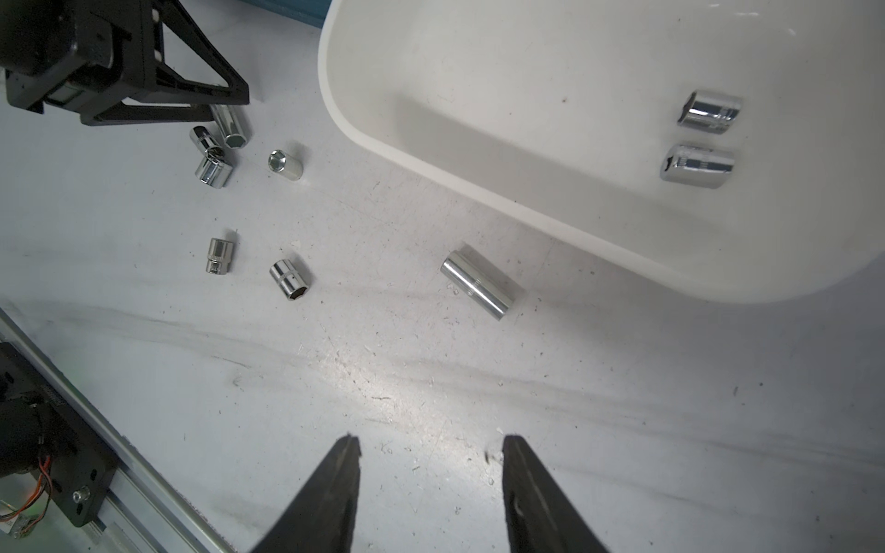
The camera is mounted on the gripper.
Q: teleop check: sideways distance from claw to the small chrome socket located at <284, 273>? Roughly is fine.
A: Left by 4 in
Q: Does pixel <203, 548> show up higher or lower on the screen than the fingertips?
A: Lower
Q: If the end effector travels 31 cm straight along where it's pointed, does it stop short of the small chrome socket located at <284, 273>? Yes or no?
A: No
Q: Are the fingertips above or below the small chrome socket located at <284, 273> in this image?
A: Below
